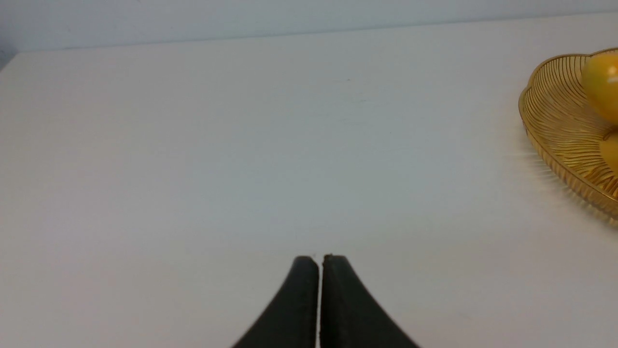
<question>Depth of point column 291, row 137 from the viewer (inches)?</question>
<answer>roughly 16 in</answer>
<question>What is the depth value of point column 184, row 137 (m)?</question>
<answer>roughly 0.42 m</answer>
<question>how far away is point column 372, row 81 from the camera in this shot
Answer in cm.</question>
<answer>roughly 48 cm</answer>
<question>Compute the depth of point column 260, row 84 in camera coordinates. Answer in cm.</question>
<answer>roughly 49 cm</answer>
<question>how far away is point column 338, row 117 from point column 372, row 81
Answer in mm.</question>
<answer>roughly 80 mm</answer>
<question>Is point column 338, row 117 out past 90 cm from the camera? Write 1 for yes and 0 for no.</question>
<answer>0</answer>
